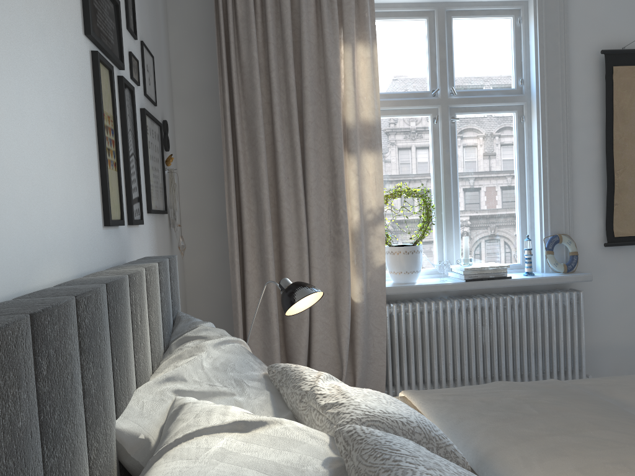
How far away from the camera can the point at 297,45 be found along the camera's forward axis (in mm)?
2856

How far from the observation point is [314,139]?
2.82 meters

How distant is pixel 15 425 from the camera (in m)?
0.64

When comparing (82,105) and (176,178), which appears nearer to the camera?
(82,105)

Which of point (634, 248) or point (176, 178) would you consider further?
point (634, 248)

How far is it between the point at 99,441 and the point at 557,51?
10.4 ft

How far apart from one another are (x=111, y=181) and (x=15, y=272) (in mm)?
683

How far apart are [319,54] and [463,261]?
54.4 inches

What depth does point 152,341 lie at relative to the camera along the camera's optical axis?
4.63 ft

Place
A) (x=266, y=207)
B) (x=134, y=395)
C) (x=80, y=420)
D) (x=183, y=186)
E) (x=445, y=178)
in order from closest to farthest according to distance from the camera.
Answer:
(x=80, y=420) < (x=134, y=395) < (x=266, y=207) < (x=183, y=186) < (x=445, y=178)

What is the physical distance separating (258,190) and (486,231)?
1437mm

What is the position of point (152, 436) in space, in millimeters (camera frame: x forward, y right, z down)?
(1109, -332, 381)

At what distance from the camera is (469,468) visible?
127 centimetres

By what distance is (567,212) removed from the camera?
321cm

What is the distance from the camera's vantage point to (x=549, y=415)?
4.64 feet

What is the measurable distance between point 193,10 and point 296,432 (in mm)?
2566

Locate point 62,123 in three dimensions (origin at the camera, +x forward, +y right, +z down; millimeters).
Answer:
(1311, -609, -298)

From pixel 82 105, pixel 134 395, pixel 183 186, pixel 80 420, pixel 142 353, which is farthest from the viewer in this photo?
pixel 183 186

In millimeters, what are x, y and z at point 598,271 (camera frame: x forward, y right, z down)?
(3272, 1674, 141)

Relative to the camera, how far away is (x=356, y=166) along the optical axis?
284cm

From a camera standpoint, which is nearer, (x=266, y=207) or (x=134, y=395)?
(x=134, y=395)

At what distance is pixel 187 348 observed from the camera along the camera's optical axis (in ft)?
4.79

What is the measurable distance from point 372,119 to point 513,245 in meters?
1.22
